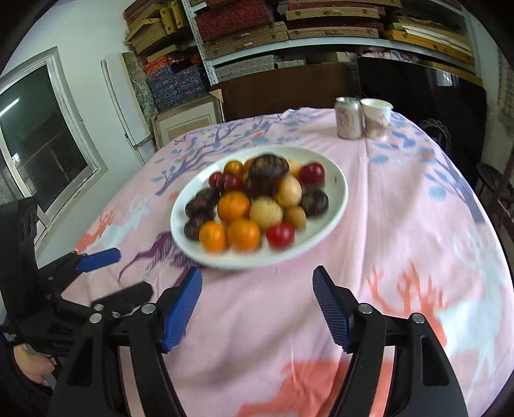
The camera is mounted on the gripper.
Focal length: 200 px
(1) Compare the smooth oval white plate at (x=238, y=262) with the dark fruit at (x=314, y=201): which one is closer to the camera? Return JSON.
Solution: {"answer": "smooth oval white plate"}
(2) Hey, how wide's the dark fruit at (x=314, y=201) (centimeters)? Return JSON.
Solution: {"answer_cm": 3.5}
(3) How wide is the orange at (x=243, y=232), for grasping purposes (centimeters)? Return JSON.
Solution: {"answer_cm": 3.7}
(4) Which is further off, the orange at (x=243, y=232) or the paper cup at (x=375, y=110)? Return JSON.
Solution: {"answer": "paper cup"}
